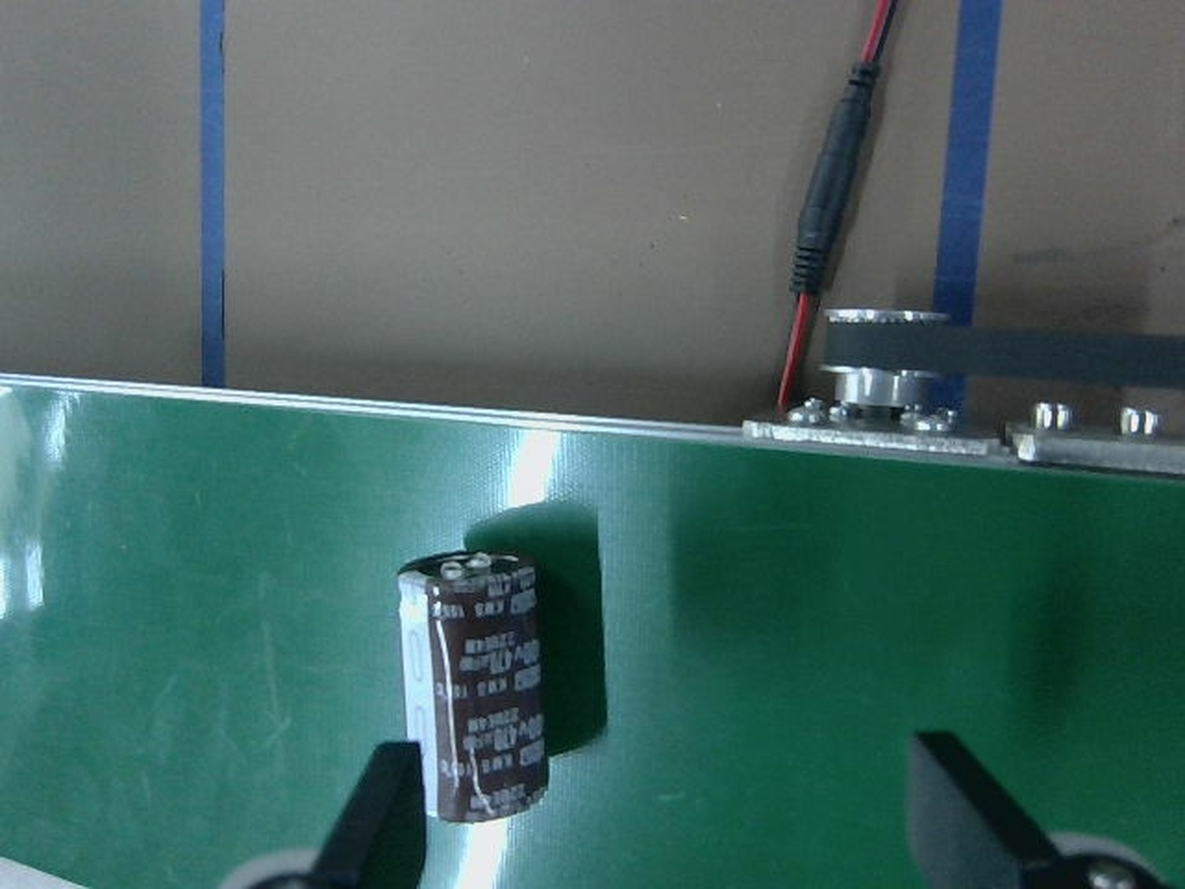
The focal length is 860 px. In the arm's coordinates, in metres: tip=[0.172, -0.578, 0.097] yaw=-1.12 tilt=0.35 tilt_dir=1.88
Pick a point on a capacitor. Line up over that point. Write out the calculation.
Capacitor: at (467, 602)
Going straight down, the gripper lands at: (699, 706)
Gap right in the picture ~ -0.041 m
Gap up in the picture ~ 0.027 m
Picture right, in the arm's axes = (cos(yaw), sin(yaw)) = (cos(-1.12), sin(-1.12)) = (0.436, -0.900)
Picture up, in the arm's axes = (-sin(yaw), cos(yaw)) = (0.900, 0.436)
Move = gap right * picture right + gap up * picture up = -0.041 * (0.436, -0.900) + 0.027 * (0.900, 0.436) = (0.006, 0.049) m
Goal = tip + move = (0.172, -0.578) + (0.006, 0.049) = (0.178, -0.529) m
Length of the move = sqrt(0.006**2 + 0.049**2) = 0.049 m
Already lined up (within 0.02 m)? 0.049 >= 0.02, so no
